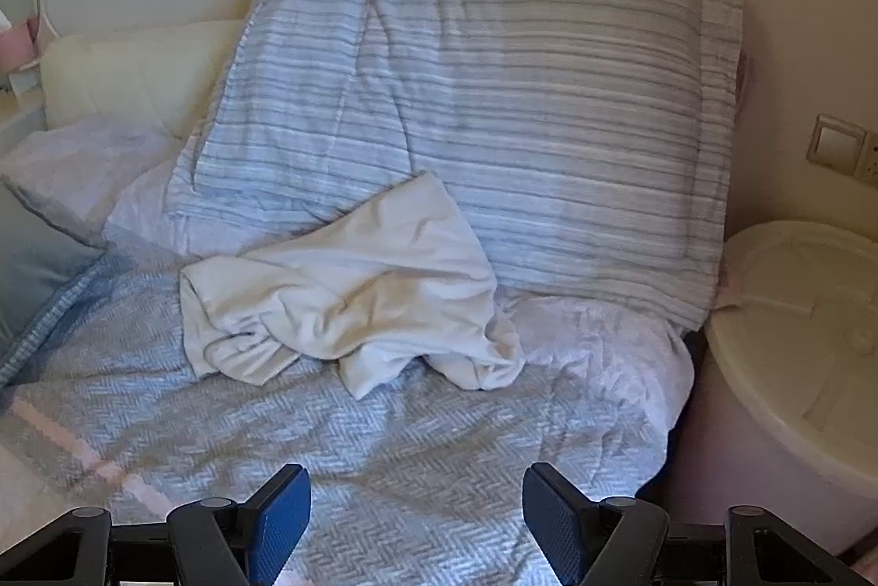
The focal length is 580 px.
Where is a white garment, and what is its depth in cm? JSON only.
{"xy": [397, 283], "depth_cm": 65.1}
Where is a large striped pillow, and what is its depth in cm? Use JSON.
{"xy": [561, 75], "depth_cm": 61.6}
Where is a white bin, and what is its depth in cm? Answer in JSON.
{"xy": [841, 402], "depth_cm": 54.3}
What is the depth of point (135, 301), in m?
0.73
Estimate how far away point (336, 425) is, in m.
0.59
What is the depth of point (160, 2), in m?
1.07
